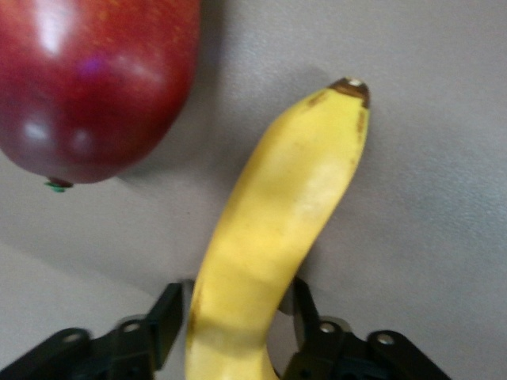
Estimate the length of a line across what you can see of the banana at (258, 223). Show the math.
True span: about 3.5 cm
Endpoints: (224, 211), (311, 244)
Span in pixels = sqrt((311 - 224)^2 + (244 - 211)^2) = 93 px
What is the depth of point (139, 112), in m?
0.09
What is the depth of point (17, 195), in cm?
15.5
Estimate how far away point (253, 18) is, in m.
0.12
